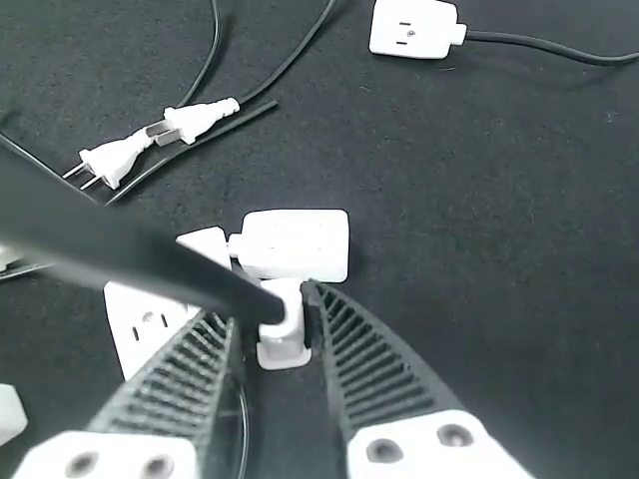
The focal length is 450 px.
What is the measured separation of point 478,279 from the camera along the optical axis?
21.7 centimetres

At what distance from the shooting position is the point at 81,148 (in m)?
0.247

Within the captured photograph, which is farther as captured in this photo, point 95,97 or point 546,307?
point 95,97

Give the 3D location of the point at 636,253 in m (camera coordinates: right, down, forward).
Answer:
(0.160, 0.011, 0.225)

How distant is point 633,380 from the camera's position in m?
0.196

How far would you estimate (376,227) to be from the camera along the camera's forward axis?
229mm

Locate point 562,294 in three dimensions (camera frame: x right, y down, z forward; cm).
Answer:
(11.7, 2.9, 21.4)

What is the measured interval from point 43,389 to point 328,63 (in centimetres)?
23.0

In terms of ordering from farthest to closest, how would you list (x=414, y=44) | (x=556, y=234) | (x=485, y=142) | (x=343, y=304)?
(x=414, y=44), (x=485, y=142), (x=556, y=234), (x=343, y=304)

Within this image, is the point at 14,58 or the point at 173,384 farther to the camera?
the point at 14,58

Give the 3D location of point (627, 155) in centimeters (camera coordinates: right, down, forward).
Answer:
(17.6, -4.3, 25.5)

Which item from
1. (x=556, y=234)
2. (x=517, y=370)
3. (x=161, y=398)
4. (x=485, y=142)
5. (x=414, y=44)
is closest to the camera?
(x=161, y=398)

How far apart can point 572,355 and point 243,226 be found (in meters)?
0.162

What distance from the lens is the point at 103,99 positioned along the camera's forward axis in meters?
0.264

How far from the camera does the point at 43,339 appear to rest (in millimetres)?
198

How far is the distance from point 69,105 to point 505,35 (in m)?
0.268

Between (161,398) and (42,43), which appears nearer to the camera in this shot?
(161,398)

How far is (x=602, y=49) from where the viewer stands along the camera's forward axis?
0.296 meters

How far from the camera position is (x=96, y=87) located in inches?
10.57

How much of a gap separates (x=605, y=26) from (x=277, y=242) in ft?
0.920

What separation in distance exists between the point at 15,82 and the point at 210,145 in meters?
0.128

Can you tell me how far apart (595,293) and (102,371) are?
225mm

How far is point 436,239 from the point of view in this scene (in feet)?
0.743
